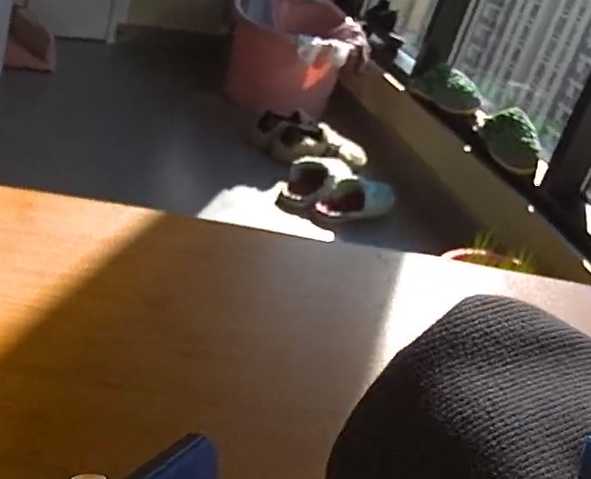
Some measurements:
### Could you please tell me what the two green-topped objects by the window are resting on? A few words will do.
On the window ledge

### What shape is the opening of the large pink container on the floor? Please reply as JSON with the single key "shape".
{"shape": "round"}

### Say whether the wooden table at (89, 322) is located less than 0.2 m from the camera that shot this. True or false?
false

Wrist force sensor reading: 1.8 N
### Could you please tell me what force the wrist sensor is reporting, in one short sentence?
The wrist force sensor is reporting 1.8 N.

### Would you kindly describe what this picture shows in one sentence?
A wooden surface with a dark ribbed object on it is in the foreground, and beyond it are shoes and a pink bucket on a grey floor beside a sunny window.

